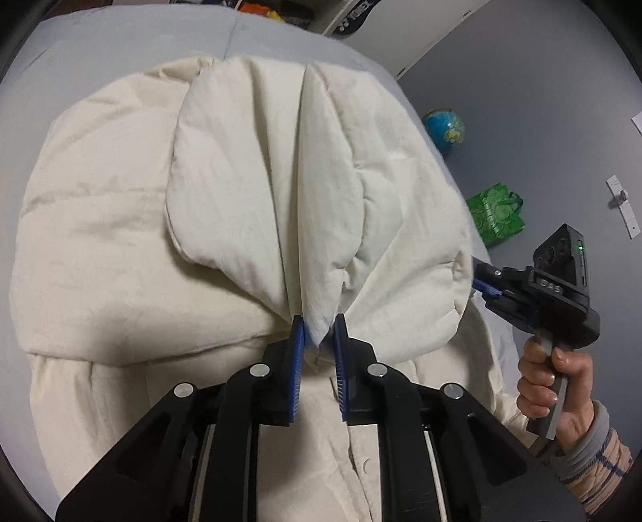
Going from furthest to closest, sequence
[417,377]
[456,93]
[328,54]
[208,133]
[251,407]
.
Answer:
[456,93] → [328,54] → [417,377] → [208,133] → [251,407]

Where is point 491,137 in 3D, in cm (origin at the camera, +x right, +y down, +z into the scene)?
(116.0, -87.3, 121.6)

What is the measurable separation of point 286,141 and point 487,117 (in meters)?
1.863

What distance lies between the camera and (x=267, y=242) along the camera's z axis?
13.1cm

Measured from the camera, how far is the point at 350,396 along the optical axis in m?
0.073

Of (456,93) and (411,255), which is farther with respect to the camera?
(456,93)

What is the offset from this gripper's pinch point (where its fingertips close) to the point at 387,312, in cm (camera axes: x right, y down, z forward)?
(3.8, -0.9, 0.5)

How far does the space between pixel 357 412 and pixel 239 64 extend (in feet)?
0.701

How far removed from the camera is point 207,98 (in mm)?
125

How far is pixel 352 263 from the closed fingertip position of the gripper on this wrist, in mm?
40

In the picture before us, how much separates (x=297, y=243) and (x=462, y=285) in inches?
4.76

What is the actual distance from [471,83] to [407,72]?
73.2 centimetres

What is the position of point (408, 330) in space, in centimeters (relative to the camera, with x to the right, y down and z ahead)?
(5.3, 3.8, 13.9)

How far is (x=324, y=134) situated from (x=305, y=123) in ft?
0.052

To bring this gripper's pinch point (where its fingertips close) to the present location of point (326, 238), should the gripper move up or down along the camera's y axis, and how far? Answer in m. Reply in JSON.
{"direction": "up", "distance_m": 0.048}

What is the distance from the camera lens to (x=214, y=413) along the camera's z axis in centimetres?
6.6

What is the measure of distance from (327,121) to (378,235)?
73mm

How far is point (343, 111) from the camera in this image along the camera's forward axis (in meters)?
0.132

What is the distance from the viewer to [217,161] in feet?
0.415

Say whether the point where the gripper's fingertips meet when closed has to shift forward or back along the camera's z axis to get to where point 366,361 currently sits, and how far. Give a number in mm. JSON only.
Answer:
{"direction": "back", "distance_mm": 41}

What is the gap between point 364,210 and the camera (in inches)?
4.97

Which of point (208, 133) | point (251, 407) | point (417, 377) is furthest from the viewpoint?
point (417, 377)

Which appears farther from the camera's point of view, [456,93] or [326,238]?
[456,93]

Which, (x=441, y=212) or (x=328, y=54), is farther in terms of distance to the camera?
(x=328, y=54)

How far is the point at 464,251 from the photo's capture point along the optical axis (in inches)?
6.09

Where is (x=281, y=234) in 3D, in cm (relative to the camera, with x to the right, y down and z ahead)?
(-2.1, -1.8, 13.4)

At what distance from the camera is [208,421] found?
0.066 metres
